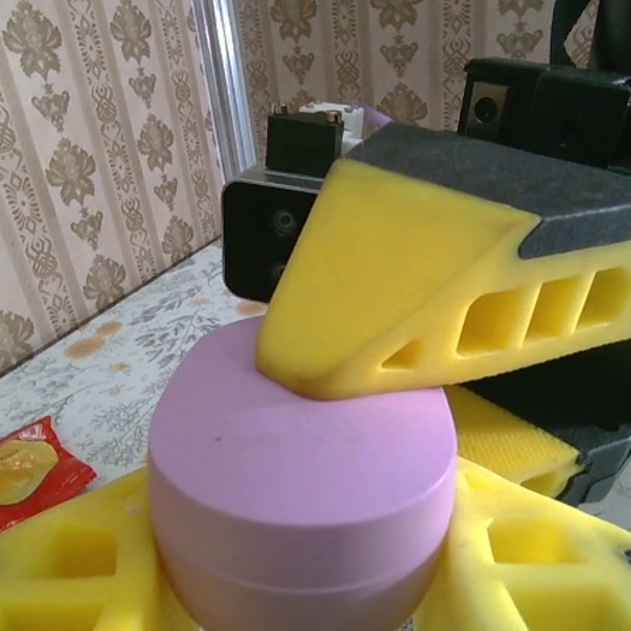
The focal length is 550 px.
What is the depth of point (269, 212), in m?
0.167
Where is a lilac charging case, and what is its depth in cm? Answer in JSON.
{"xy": [300, 511], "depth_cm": 5.9}
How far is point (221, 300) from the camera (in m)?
0.633
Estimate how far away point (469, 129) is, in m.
0.137
